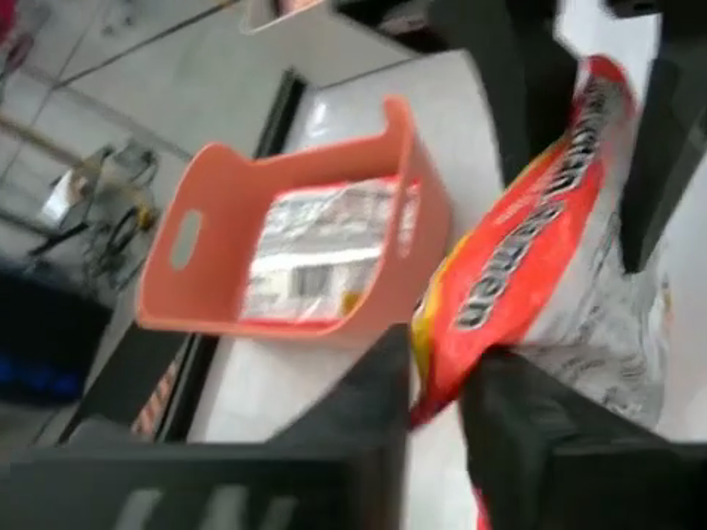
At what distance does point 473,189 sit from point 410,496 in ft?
0.619

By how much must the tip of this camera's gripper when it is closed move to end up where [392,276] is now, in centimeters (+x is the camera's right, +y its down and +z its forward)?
(0.1, -1.5, 13.5)

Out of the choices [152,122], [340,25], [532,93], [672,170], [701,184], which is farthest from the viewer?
[152,122]

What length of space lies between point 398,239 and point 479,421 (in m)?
0.170

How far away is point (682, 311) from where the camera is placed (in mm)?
208

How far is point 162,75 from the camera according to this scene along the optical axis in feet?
10.454

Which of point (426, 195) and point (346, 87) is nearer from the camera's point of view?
point (426, 195)

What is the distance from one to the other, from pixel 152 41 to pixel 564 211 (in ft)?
13.494

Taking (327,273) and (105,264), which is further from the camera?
(105,264)

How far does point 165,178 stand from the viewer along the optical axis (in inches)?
100.56

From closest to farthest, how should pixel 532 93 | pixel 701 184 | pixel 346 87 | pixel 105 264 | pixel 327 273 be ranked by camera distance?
pixel 532 93, pixel 701 184, pixel 327 273, pixel 346 87, pixel 105 264

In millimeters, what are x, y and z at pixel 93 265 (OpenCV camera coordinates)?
(-1304, 4, 2504)

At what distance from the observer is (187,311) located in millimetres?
366

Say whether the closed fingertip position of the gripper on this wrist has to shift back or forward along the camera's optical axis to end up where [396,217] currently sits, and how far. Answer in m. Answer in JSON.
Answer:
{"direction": "forward", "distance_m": 0.135}

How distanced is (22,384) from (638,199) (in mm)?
2367

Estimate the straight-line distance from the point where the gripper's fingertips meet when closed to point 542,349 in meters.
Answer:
0.024

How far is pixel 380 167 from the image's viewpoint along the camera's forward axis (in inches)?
12.63

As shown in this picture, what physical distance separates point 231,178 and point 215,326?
0.471ft

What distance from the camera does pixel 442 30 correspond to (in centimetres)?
14.1

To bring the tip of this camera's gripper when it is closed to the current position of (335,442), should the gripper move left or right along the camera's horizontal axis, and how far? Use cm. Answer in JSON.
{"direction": "left", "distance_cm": 2.1}

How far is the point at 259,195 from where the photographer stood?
1.281 feet

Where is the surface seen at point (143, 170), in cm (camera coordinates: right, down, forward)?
(-116.6, -53.1, 276.1)

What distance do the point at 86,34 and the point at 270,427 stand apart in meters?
5.316

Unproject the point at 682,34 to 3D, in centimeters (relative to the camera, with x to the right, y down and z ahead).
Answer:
(7.5, -5.3, 10.3)

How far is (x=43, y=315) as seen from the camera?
2.053 m

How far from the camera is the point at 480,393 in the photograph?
81 millimetres

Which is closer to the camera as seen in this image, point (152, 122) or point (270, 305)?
point (270, 305)
